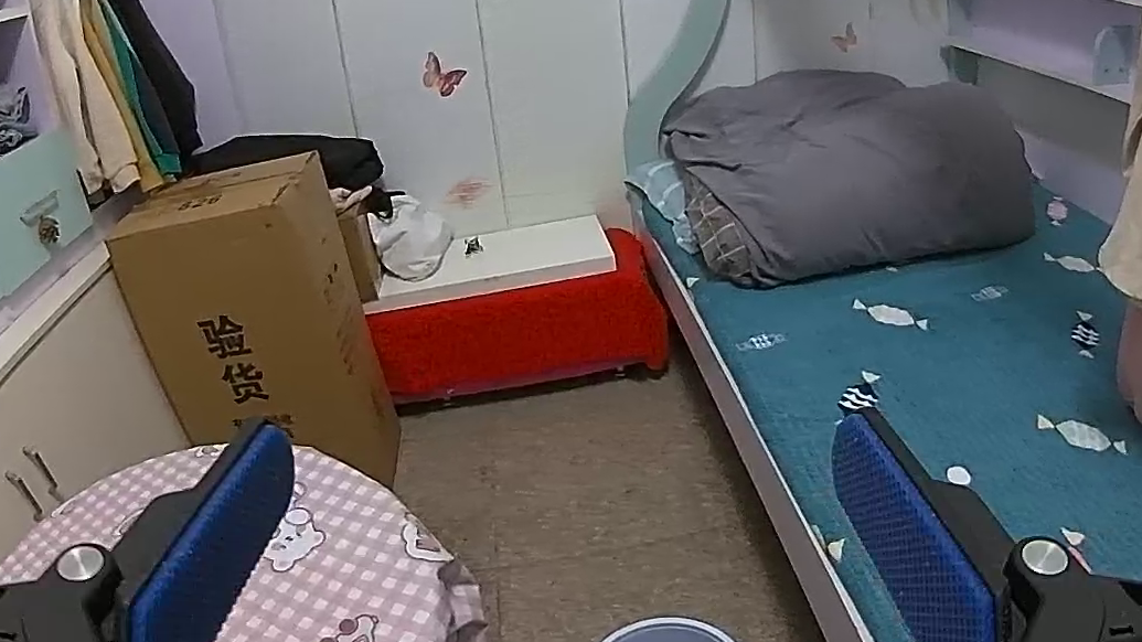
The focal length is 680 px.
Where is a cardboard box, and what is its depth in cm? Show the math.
Position in the image: (353, 226)
Edges: (350, 211), (376, 298)
Apparent span = sqrt((376 - 350)^2 + (298 - 211)^2) = 91 px
Actual span: about 24.1 cm
Distance from the camera = focal length * actual span / apparent span = 680 * 24.1 / 91 = 180.1 cm
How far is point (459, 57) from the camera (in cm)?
188.0
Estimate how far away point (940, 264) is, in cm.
143.4
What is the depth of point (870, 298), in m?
1.365
